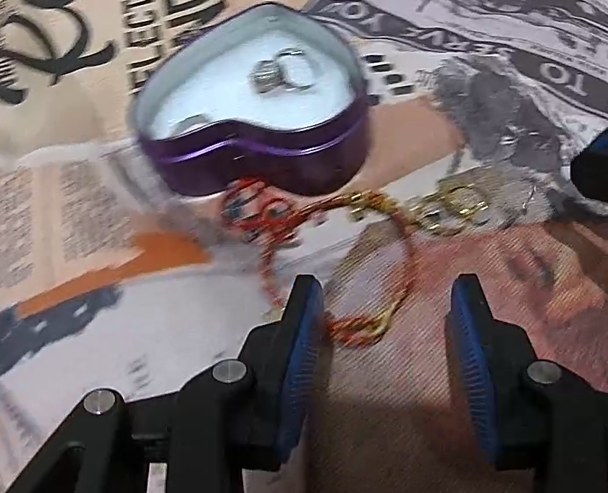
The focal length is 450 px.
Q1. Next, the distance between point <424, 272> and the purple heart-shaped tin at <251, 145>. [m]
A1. 0.078m.

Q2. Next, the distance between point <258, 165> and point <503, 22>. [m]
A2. 0.175m.

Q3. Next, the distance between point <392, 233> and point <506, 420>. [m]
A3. 0.107m.

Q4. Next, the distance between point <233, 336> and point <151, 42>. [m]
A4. 0.200m.

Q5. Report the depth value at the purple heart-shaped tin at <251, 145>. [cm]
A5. 16.1cm.

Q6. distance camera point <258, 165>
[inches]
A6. 6.7in.

